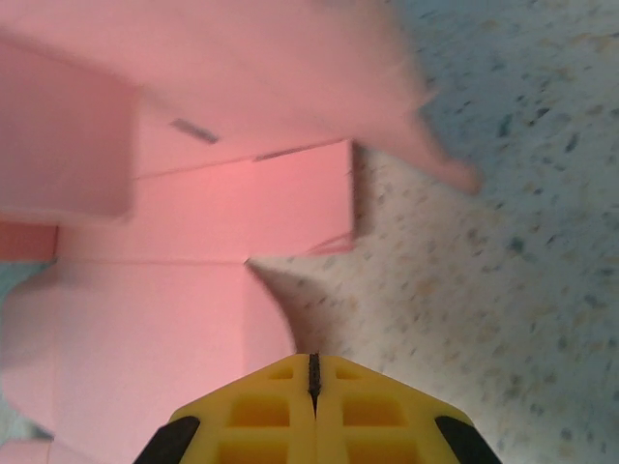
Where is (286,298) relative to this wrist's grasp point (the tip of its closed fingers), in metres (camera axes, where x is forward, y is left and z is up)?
(0.042, 0.010, 0.012)

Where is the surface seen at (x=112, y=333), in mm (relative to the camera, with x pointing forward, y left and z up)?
(188, 99, -49)

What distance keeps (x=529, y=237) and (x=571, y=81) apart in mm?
40

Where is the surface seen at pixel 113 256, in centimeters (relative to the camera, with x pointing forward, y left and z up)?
(19.0, 9.9, -1.0)

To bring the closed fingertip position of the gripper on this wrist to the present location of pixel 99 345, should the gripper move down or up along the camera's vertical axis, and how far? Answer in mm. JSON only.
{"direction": "down", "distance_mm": 22}

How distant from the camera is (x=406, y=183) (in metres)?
0.11

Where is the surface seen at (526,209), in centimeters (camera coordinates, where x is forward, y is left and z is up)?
(9.7, -5.6, 0.7)

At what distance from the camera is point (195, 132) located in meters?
0.14

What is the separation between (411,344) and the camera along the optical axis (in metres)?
0.11

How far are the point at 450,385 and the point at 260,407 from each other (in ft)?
0.20

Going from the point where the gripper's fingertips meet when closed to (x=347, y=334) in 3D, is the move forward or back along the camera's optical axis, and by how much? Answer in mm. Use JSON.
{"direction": "forward", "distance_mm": 29}

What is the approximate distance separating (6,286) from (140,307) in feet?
0.47

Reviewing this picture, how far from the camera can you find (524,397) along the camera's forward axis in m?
0.10

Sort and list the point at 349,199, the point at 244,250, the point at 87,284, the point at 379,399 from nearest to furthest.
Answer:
the point at 379,399, the point at 349,199, the point at 244,250, the point at 87,284

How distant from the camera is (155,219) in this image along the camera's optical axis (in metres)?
0.17

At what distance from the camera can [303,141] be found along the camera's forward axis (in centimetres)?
13.0

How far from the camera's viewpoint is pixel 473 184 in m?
0.10

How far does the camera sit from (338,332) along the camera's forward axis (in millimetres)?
124

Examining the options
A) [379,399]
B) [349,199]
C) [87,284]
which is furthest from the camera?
[87,284]

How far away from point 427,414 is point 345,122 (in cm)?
8.0

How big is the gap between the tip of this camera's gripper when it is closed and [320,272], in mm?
42

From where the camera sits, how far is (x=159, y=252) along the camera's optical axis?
0.17m

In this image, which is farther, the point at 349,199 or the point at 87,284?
the point at 87,284

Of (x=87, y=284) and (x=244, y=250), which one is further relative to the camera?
(x=87, y=284)

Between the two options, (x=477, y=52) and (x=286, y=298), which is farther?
(x=286, y=298)

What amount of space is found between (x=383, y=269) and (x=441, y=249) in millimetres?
18

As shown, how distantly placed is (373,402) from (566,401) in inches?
2.22
